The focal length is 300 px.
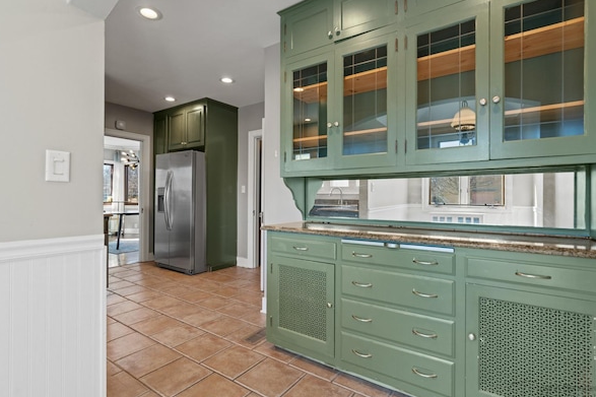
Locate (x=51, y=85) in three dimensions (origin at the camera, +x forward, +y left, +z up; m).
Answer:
(1.27, 1.03, 0.47)

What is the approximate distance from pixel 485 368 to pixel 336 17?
2.36m

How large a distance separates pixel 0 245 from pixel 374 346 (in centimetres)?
185

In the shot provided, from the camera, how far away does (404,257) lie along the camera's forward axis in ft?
5.57

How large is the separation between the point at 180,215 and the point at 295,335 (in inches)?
124

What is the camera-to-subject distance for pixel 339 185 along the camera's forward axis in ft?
8.41

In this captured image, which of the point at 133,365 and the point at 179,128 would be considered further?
the point at 179,128

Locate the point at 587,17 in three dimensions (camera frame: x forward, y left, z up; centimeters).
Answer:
(145, -138, 86)

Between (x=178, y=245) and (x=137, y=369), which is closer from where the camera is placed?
(x=137, y=369)

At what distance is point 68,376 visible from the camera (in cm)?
132

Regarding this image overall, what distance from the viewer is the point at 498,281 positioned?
4.77 feet

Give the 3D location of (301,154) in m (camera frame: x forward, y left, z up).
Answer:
(2.43, -0.02, 0.35)

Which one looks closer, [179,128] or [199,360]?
[199,360]

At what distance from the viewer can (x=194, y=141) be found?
4.84m

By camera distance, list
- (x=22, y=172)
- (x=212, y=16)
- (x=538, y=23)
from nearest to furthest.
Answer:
(x=22, y=172)
(x=538, y=23)
(x=212, y=16)

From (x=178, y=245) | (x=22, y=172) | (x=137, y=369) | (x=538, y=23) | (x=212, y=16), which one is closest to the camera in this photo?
(x=22, y=172)

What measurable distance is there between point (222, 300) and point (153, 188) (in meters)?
2.86

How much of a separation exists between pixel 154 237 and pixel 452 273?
4.88m

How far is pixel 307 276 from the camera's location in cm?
209

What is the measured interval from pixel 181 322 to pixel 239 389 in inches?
47.8

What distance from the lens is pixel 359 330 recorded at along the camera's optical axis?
1857 millimetres

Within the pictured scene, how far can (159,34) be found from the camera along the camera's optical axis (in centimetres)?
283

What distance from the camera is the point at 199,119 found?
479 centimetres
